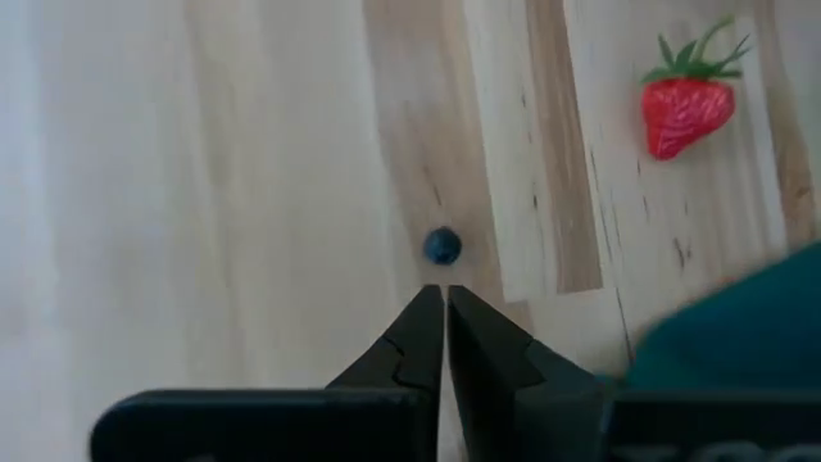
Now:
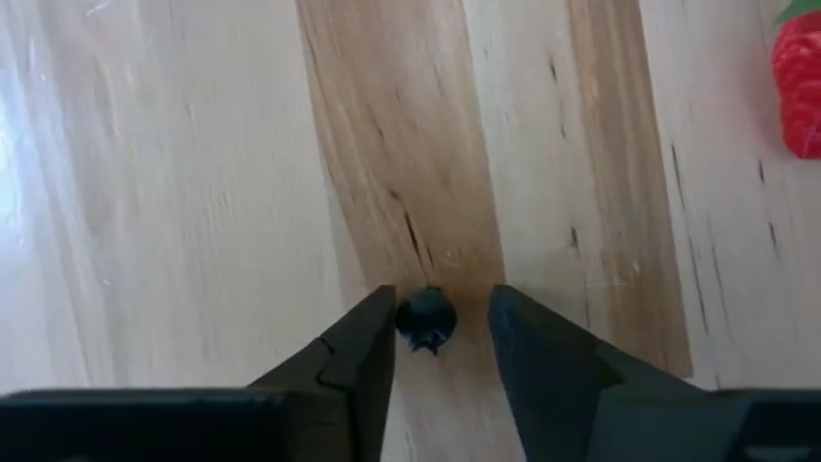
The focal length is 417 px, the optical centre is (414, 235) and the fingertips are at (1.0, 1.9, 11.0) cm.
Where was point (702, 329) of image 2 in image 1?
[608, 260]
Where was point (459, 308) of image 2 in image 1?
[463, 241]
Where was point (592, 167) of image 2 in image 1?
[545, 156]
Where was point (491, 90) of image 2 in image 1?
[487, 111]
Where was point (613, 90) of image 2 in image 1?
[557, 115]
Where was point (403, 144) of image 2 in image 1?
[432, 139]
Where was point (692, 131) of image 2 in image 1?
[601, 142]
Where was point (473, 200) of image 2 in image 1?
[475, 176]
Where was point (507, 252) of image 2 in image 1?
[495, 208]
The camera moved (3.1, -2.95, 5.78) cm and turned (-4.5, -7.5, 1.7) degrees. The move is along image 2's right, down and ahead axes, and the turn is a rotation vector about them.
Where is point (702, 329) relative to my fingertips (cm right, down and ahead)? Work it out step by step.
In image 1: (608, 260)
Lens distortion: small
Without the rotation = (608, 260) rotated by (4.5, 7.5, -1.7) degrees = (679, 221)
Disparity in y = 221 - 329 = -108 px
Pixels from centre = 221 - 235 = -14 px
Depth = (focal length × move down - pixels from centre × move ahead) / disparity = (417 × (-2.95) - (-14) × 5.78) / (-108) = (-1230.15 - (-80.92)) / (-108) = -1149.23 / (-108) = 10.6 cm
Right of the camera = (x - centre x) × depth / focal length = (702 - 414) × 10.6 / 417 = 7.3 cm
Down from the camera = (y - centre y) × depth / focal length = (329 - 235) × 10.6 / 417 = 2.4 cm
From the fingertips = (right, down, depth) - fingertips = (7.3, 2.4, 10.6) - (1.0, 1.9, 11.0) = (6.3, 0.5, -0.4) cm
If I closed now, would that point be between the fingertips? no
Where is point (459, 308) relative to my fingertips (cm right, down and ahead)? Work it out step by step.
In image 1: (463, 241)
Lens distortion: small
Without the rotation = (463, 241) rotated by (4.5, 7.5, -1.7) degrees = (519, 206)
Disparity in y = 206 - 308 = -102 px
Pixels from centre = 206 - 235 = -29 px
Depth = (focal length × move down - pixels from centre × move ahead) / disparity = (417 × (-2.95) - (-29) × 5.78) / (-102) = (-1230.15 - (-167.62)) / (-102) = -1062.53 / (-102) = 10.4 cm
Right of the camera = (x - centre x) × depth / focal length = (459 - 414) × 10.4 / 417 = 1.1 cm
Down from the camera = (y - centre y) × depth / focal length = (308 - 235) × 10.4 / 417 = 1.8 cm
From the fingertips = (right, down, depth) - fingertips = (1.1, 1.8, 10.4) - (1.0, 1.9, 11.0) = (0.1, -0.1, -0.6) cm
If I closed now, would that point be between the fingertips? yes
